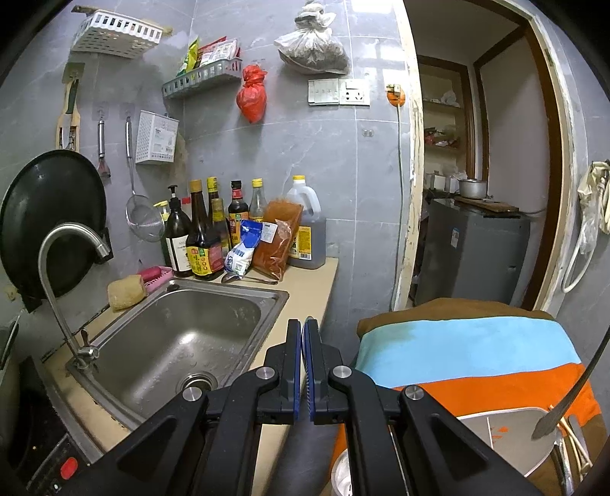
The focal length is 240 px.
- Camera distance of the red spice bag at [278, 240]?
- 59 cm from the camera.
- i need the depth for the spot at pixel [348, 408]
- It's roughly 6 cm from the lens.
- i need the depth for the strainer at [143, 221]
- That's 56 cm.
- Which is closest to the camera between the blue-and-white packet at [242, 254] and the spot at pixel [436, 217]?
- The blue-and-white packet at [242, 254], by the look of it.
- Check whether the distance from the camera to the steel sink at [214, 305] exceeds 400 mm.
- Yes.
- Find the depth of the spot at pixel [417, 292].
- The depth is 159 cm.
